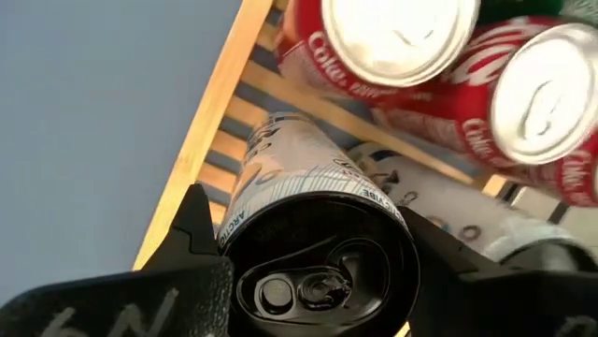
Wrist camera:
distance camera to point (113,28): 0.187m
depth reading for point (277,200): 0.073m
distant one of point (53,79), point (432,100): point (53,79)
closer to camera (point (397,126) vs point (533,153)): point (533,153)
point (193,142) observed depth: 0.196m
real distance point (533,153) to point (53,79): 0.259m
